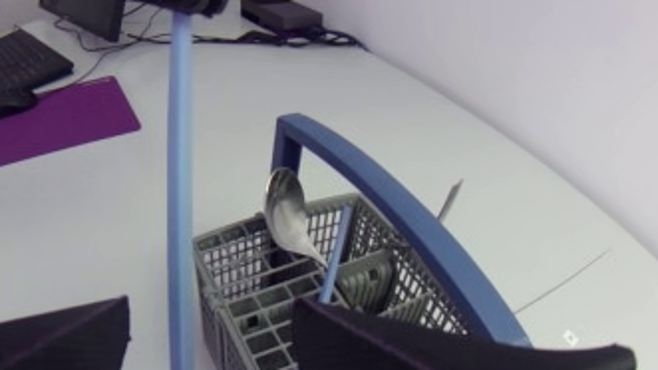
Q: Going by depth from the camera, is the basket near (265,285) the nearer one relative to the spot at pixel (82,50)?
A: Yes
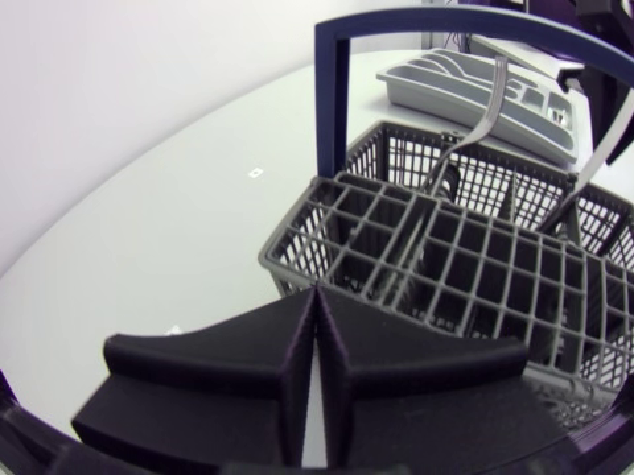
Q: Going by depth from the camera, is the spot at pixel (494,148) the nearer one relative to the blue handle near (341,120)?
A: No
